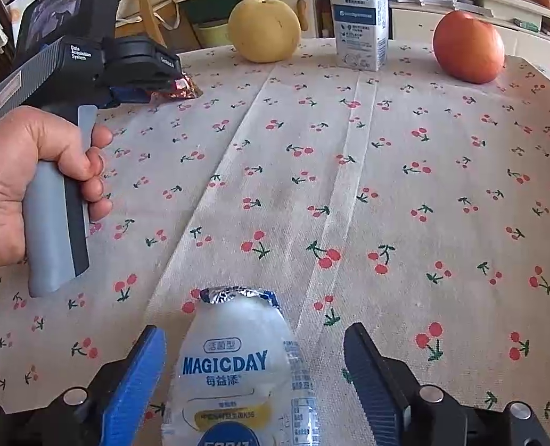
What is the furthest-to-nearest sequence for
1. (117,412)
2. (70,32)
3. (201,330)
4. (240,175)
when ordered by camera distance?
(240,175) > (70,32) > (201,330) > (117,412)

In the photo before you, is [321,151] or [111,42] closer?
[111,42]

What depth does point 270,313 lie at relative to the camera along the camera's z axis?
11.8 cm

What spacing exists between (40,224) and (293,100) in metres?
0.216

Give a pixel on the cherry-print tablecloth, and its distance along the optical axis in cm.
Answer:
[442, 193], 17.5 cm

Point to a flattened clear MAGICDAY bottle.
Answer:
[243,414]

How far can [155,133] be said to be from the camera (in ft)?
0.885

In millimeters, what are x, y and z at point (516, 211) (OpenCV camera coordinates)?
(146, -10, 158)

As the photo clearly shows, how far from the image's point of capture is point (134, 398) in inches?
3.10

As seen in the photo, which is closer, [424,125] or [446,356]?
[446,356]

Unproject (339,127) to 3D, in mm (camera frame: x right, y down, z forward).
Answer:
(47, -70, 230)

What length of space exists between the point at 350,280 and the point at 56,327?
16.3 centimetres

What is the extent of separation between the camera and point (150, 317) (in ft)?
0.490

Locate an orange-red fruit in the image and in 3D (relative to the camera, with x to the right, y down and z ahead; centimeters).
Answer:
(469, 47), at (18.5, -16.9, 23.8)

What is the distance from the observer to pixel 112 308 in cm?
15.5

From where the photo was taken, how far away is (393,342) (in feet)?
0.410

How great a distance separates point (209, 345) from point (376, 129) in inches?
7.41

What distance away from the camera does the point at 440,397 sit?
66 mm

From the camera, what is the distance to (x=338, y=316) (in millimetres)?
137

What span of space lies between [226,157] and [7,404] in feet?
0.713
